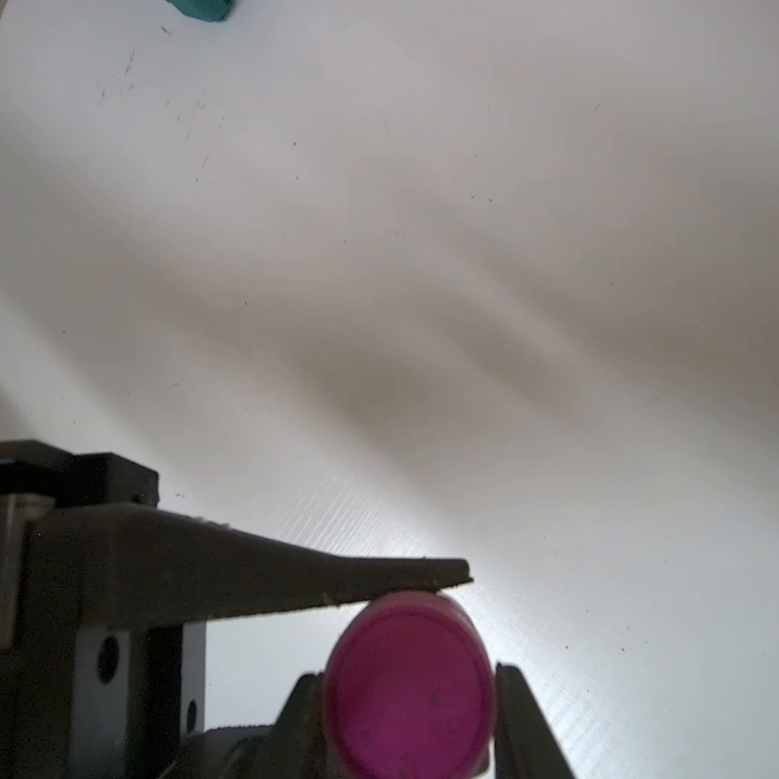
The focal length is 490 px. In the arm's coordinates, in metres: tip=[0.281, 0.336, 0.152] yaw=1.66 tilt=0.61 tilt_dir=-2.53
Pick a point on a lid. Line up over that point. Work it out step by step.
Lid: pixel (409, 697)
Where the gripper would land: (400, 708)
Offset right in the picture ≈ 0.005 m
Offset up in the picture ≈ 0.008 m
Picture right, in the arm's axes = (cos(yaw), sin(yaw)) = (cos(1.66), sin(1.66)) = (-0.089, 0.996)
Picture up, in the arm's axes = (-sin(yaw), cos(yaw)) = (-0.996, -0.089)
Move = offset right × picture right + offset up × picture up = 0.005 × (-0.089, 0.996) + 0.008 × (-0.996, -0.089) = (-0.008, 0.004) m
Target = tip + move = (0.281, 0.336) + (-0.008, 0.004) = (0.273, 0.340) m
Distance to move = √((-0.008)² + 0.004²) = 0.009 m
Lined up already (within 0.02 m)? 0.009 < 0.02, so yes
